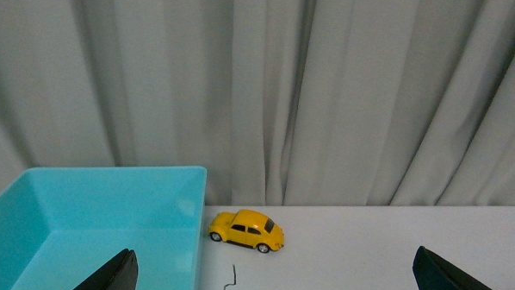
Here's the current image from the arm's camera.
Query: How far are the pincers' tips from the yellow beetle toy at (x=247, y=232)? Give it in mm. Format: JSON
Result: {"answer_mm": 363}
